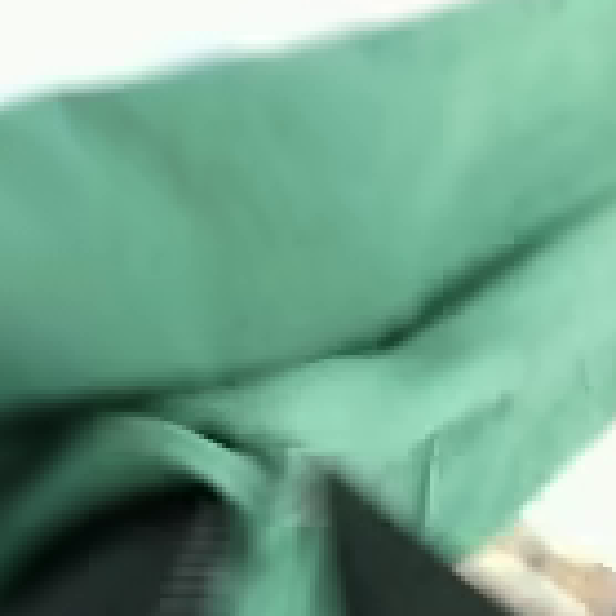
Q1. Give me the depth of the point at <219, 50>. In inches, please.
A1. 10.0 inches or so.

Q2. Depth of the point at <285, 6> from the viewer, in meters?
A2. About 0.269 meters from the camera.

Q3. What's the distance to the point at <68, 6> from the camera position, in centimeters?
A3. Somewhere near 22.2 centimeters.

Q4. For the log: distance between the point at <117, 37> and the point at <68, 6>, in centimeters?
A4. Somewhere around 1.4 centimeters.

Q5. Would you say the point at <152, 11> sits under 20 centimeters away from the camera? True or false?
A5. false

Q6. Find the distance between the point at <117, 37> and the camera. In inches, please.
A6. 9.1 inches from the camera.

